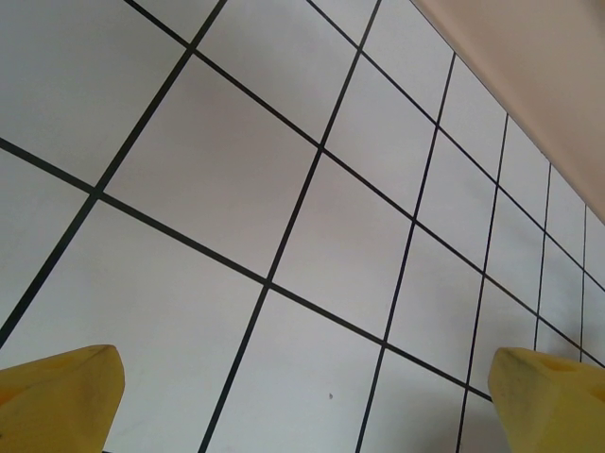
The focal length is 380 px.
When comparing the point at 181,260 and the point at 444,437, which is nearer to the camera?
the point at 181,260

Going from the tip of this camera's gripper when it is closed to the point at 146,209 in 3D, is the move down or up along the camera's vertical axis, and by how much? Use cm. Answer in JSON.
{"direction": "up", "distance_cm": 4.3}

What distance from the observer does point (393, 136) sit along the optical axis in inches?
11.79

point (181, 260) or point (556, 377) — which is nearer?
point (556, 377)

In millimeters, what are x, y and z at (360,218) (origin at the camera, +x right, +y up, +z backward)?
(42, 7, -265)

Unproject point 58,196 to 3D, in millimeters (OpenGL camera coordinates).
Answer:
(-108, 14, -165)

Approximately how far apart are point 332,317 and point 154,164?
0.138m

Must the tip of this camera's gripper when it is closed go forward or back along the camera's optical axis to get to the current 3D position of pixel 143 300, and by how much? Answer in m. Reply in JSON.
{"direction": "forward", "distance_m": 0.084}

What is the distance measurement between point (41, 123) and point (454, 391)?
31.9 centimetres

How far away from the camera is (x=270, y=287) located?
0.216m

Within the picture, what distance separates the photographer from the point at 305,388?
0.218m

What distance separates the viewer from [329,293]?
239mm

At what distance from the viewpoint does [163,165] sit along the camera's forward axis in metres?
0.193

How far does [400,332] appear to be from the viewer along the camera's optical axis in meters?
0.268

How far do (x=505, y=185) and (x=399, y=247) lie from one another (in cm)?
18.3

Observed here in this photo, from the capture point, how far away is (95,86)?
18.1 centimetres

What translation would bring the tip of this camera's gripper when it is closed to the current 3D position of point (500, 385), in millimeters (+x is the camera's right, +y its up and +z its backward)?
(47, -4, 4)

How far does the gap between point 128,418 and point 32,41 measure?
0.177 m

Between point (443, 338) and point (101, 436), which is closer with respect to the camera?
point (101, 436)

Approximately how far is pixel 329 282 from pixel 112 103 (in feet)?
0.520

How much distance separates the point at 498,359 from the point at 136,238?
158 mm

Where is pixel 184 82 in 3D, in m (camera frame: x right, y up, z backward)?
(-0.065, 0.082, -0.208)

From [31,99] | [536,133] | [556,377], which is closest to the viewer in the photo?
[556,377]

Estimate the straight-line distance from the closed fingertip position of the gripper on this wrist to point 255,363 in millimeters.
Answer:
119

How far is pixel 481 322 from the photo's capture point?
0.325 m

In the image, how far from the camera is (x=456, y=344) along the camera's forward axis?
30.1 centimetres

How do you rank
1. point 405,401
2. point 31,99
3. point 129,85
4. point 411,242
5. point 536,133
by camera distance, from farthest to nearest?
point 536,133
point 411,242
point 405,401
point 129,85
point 31,99
